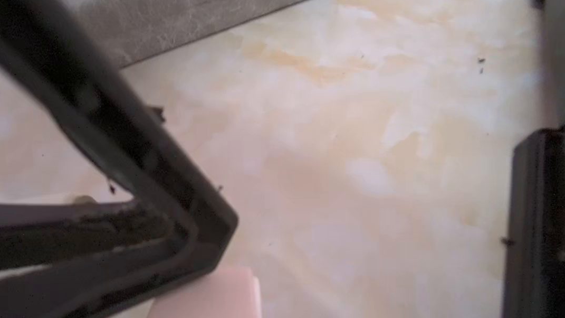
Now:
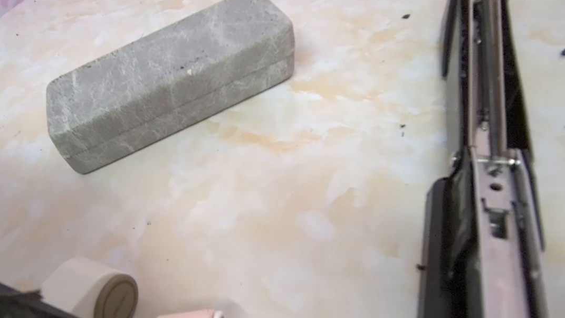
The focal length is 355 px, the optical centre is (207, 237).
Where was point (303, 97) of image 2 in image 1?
[351, 13]
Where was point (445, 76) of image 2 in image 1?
[541, 1]
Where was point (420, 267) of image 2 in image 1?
[506, 241]
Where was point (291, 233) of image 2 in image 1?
[336, 184]
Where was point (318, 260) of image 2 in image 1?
[371, 221]
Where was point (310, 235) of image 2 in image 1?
[361, 189]
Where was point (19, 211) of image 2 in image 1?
out of view
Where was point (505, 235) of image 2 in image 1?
out of view
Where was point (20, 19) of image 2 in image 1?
out of view
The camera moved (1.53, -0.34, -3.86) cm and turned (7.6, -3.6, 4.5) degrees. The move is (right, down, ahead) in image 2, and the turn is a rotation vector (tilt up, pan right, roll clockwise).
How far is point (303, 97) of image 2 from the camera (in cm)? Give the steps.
In image 1: (351, 13)
Lens distortion: small, but non-square pixels can throw off triangulation
Depth: about 22.2 cm
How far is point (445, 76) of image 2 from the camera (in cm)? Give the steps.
In image 1: (541, 1)
Lens distortion: small, but non-square pixels can throw off triangulation
Depth: about 19.8 cm
